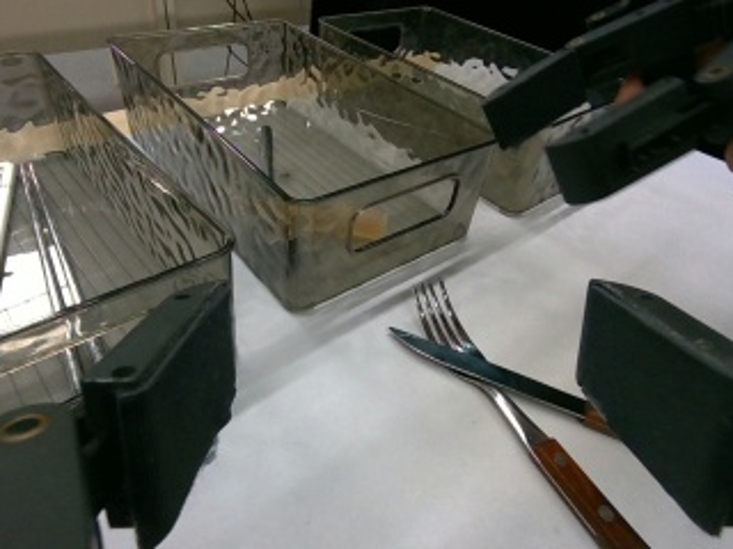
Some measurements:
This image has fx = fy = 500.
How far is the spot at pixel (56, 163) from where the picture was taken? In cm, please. 36.5 cm
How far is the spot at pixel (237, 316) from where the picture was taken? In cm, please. 27.7 cm
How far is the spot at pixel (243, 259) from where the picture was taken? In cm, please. 30.6 cm
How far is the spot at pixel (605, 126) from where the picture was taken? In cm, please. 14.5 cm
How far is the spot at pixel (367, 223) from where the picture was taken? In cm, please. 33.6 cm
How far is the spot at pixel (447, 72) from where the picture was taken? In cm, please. 55.7 cm
